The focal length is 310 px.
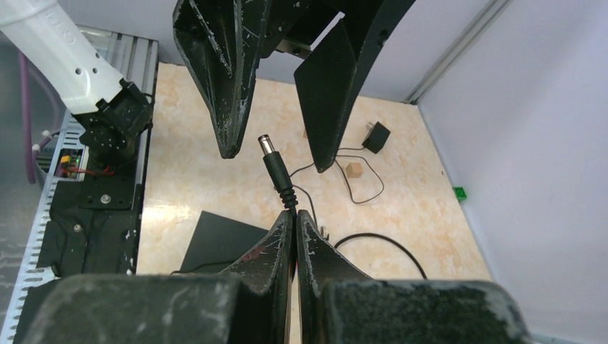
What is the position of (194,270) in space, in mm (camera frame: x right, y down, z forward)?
(-162, 142, 455)

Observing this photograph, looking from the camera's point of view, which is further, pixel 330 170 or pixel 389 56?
pixel 389 56

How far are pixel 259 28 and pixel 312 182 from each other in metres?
0.52

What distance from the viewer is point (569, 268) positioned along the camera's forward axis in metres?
0.58

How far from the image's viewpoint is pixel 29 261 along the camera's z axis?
0.40m

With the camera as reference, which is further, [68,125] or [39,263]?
[68,125]

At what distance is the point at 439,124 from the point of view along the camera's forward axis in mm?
883

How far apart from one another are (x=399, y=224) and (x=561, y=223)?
0.30 metres

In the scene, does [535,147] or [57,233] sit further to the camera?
[535,147]

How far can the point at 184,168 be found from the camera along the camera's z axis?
1.822ft

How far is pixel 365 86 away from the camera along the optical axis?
35.65 inches

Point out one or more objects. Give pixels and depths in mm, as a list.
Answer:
- black barrel plug (277, 168): 138 mm

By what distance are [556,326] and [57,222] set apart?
2.912 feet

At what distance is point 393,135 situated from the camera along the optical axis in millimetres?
814

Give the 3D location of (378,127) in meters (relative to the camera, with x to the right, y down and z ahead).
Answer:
(0.180, -0.113, 0.757)

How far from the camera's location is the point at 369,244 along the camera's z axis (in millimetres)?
615

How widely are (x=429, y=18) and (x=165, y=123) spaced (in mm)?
647

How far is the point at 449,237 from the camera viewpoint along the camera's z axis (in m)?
0.70
